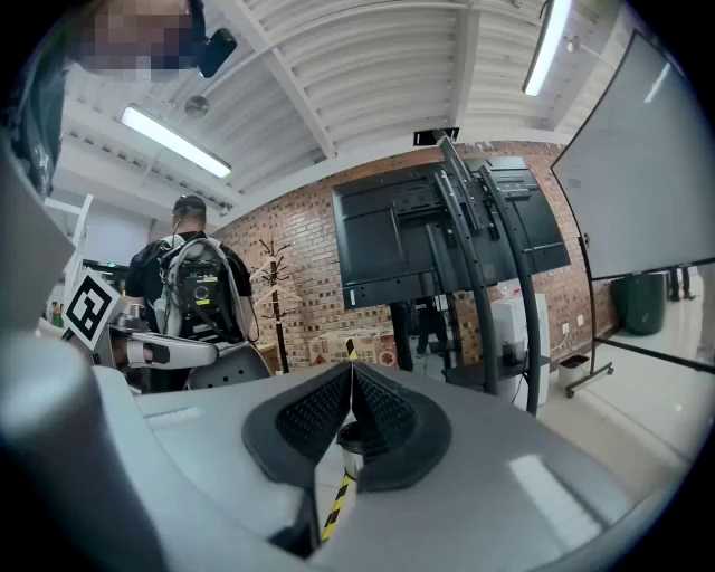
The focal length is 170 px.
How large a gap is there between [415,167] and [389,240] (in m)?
0.465

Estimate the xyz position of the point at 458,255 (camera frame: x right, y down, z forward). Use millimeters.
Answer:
(423, -111, 635)

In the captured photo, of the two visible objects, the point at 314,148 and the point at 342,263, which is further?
the point at 314,148

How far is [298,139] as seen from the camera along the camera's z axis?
1.473 metres

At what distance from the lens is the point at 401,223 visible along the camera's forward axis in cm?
73.6

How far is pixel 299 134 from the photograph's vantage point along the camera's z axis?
4.668 feet

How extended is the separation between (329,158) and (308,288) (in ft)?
4.963

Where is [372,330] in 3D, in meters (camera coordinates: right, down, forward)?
(0.107, 0.329, 1.119)

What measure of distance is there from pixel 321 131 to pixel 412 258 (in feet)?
5.268

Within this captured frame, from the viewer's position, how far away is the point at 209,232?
2026 mm

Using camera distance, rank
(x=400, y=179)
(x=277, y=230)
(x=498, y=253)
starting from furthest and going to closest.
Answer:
(x=277, y=230), (x=400, y=179), (x=498, y=253)

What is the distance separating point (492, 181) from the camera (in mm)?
589

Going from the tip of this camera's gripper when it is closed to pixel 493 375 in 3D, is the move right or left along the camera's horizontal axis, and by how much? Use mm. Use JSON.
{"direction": "right", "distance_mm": 499}

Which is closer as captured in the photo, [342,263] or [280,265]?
[342,263]

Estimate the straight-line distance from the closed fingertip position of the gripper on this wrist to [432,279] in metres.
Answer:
0.643

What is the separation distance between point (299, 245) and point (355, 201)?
0.982m

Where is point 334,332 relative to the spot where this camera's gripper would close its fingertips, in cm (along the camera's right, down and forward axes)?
(-16.9, 34.6, 118.4)

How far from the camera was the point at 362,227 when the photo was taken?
0.780m

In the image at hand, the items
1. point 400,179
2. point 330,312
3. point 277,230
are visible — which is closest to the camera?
point 400,179

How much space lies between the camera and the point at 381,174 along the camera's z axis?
814 mm

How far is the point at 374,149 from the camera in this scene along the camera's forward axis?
163.7cm

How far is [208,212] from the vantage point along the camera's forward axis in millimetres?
1814

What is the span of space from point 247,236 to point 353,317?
1.628 metres

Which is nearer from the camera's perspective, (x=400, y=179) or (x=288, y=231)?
(x=400, y=179)

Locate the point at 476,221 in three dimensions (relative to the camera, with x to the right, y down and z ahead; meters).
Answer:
(0.495, -0.249, 0.590)

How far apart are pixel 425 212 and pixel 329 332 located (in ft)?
3.659

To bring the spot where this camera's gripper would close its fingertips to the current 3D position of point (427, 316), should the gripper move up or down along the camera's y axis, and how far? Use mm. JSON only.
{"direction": "down", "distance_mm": 153}
